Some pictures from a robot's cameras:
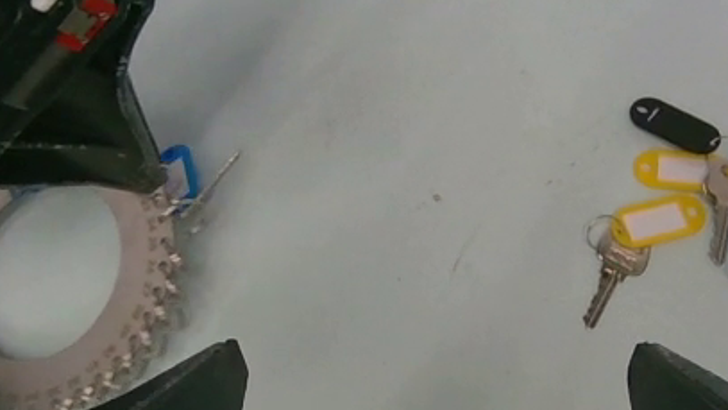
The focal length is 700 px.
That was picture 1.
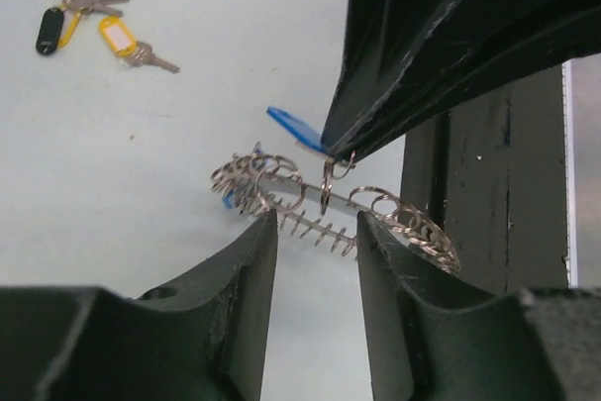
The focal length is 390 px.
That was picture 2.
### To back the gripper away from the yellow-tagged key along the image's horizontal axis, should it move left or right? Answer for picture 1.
left

